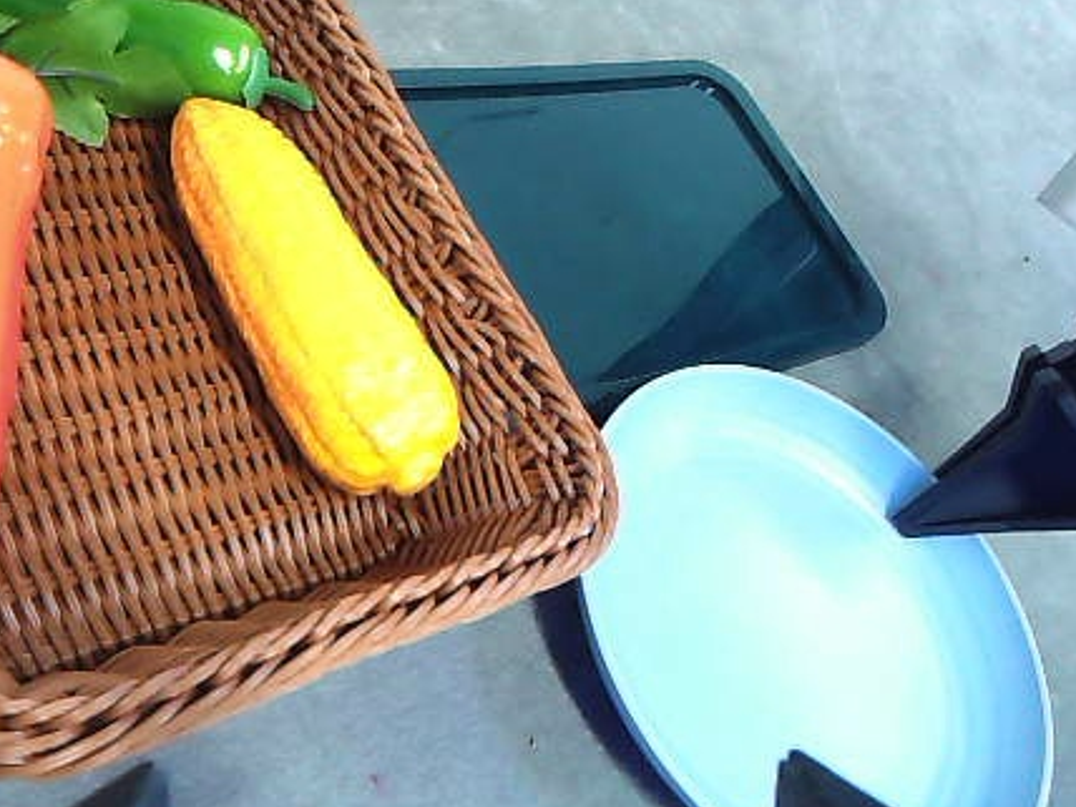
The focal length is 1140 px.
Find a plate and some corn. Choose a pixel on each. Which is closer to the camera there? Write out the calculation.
Plate: pixel (783, 589), depth ≈ 42.3 cm
Corn: pixel (312, 302), depth ≈ 31.4 cm
Compare the depths: 31.4 < 42.3
Closer to the camera: corn
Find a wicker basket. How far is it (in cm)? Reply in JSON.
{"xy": [232, 589], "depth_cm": 31.0}
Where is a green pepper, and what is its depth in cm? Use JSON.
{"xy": [84, 13], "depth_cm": 33.5}
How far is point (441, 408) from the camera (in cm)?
31.6
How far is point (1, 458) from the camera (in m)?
0.282
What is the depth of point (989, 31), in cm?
76.2
